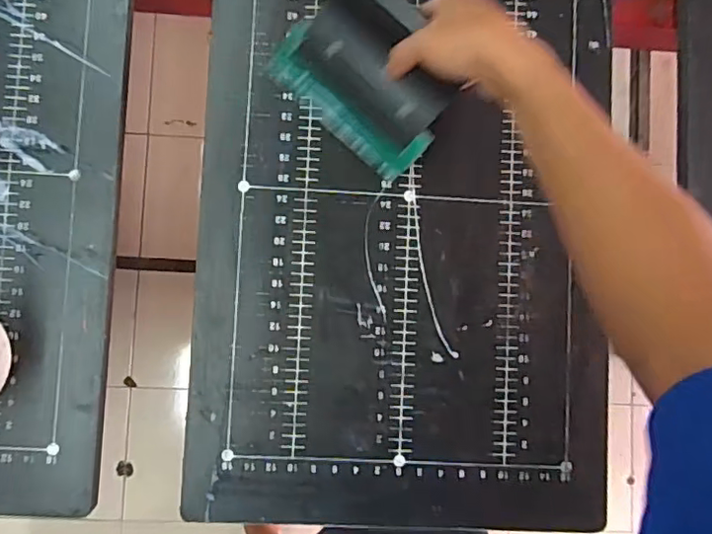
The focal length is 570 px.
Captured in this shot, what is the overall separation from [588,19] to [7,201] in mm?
594

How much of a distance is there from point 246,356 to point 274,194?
155mm

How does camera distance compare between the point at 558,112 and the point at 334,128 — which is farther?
the point at 334,128

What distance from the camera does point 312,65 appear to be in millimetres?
517

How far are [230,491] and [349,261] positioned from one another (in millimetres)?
238

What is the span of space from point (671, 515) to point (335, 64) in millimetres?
412

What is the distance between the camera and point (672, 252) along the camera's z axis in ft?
1.113

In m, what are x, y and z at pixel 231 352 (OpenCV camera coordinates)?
(-0.117, 0.080, 0.525)

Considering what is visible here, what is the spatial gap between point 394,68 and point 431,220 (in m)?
0.149

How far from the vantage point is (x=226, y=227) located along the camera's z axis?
0.528 meters

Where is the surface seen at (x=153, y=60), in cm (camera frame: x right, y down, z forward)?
(-50.7, -51.6, 136.9)

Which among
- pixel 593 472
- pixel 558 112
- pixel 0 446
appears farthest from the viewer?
pixel 593 472

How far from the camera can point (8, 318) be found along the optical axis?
497 mm

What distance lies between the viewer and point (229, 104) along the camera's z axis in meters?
0.532

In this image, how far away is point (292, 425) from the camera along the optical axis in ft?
1.735

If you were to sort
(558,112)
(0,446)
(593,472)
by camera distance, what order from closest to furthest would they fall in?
(558,112) < (0,446) < (593,472)

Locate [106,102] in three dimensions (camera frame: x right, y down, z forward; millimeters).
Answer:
(-237, -156, 517)

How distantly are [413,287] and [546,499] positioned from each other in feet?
0.778

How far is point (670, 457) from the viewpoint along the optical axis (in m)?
0.302

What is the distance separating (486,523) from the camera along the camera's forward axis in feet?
1.781

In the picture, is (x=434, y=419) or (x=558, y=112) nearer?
(x=558, y=112)

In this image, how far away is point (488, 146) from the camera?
561 millimetres
